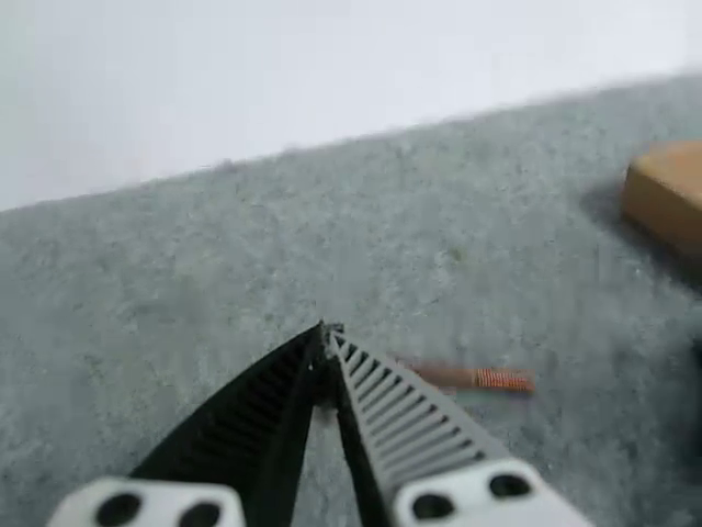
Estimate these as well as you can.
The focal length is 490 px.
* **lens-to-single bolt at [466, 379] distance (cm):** 25
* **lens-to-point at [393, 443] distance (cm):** 9
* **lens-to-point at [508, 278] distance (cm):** 30
